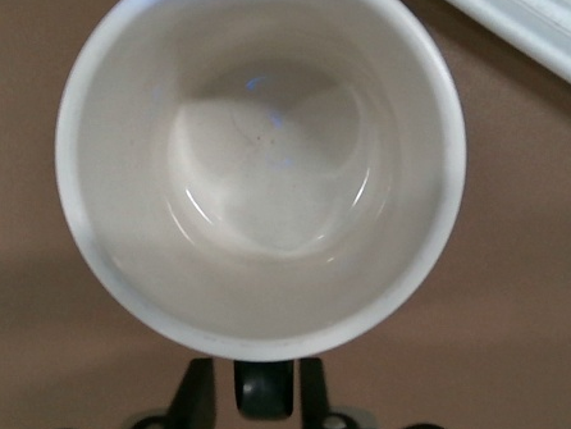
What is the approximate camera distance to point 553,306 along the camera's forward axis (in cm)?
22.4

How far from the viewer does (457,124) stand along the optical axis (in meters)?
0.128

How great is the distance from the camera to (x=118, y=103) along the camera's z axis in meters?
0.142

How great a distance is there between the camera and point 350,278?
161 millimetres

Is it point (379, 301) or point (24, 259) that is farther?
point (24, 259)

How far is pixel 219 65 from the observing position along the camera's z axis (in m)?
0.183

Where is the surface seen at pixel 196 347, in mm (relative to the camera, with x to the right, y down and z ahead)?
(-23, 34, 129)

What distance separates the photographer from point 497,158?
21.8cm

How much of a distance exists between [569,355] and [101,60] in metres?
0.229

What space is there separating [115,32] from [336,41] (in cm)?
7.0

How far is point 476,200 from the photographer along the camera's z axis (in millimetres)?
221

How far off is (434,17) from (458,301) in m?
0.127

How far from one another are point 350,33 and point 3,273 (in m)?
0.192

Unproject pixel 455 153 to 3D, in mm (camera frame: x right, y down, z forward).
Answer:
(44, -16, 129)

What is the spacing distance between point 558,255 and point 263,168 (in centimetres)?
13.9

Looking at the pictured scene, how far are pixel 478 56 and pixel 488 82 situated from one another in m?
0.012

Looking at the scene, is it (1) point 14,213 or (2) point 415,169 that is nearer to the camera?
(2) point 415,169

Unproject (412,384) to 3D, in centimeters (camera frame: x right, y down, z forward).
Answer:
(6.0, 8.0, 23.5)

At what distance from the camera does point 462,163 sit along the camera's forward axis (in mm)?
129

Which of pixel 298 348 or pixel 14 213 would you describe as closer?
pixel 298 348

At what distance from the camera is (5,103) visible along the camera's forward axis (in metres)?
0.220
